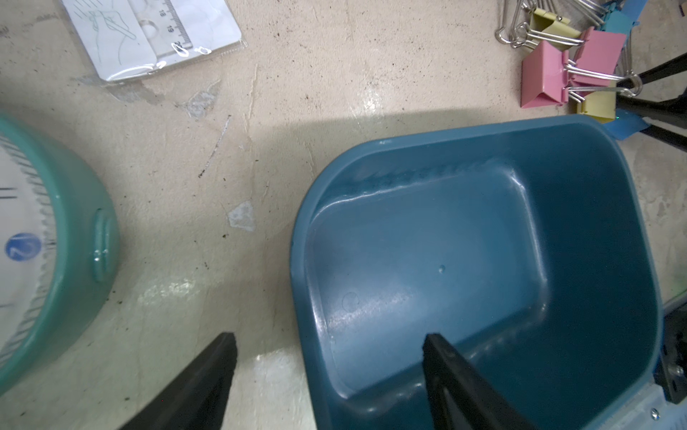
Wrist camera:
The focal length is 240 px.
> Estimate how far from the lens pixel (402, 47) is.
~0.191 m
> Estimate how far from the lens pixel (144, 36) is.
~0.129 m
> Estimate how far from the lens pixel (61, 157) is.
~0.108 m
> Estimate how far from the lens pixel (166, 396) is.
~0.064 m
> Estimate how far from the lens pixel (376, 91) is.
~0.179 m
> Estimate how far from the lens pixel (244, 128) is.
~0.148 m
> From the camera, how far is pixel (351, 63)?
~0.175 m
> Estimate the distance that separates pixel (144, 36) and pixel (244, 128).
~0.065 m
